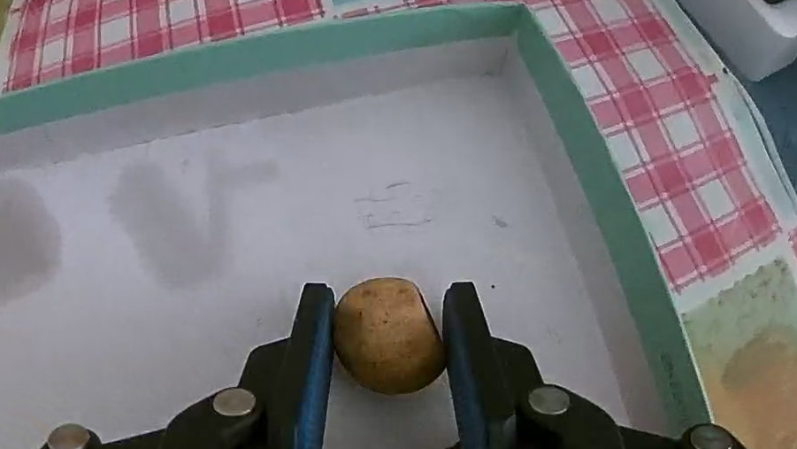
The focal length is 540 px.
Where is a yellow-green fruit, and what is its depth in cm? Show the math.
Location: (387, 336)
Edges: (361, 283), (409, 392)
Size in pixels = √((409 − 361)² + (392 − 283)²) = 119 px
True size ≈ 2.6 cm
Distance from the camera = focal length × true size / size in pixels = 540 × 2.6 / 119 = 11.8 cm
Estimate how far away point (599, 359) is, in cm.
12.9
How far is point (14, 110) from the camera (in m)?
0.135
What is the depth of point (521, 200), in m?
0.150
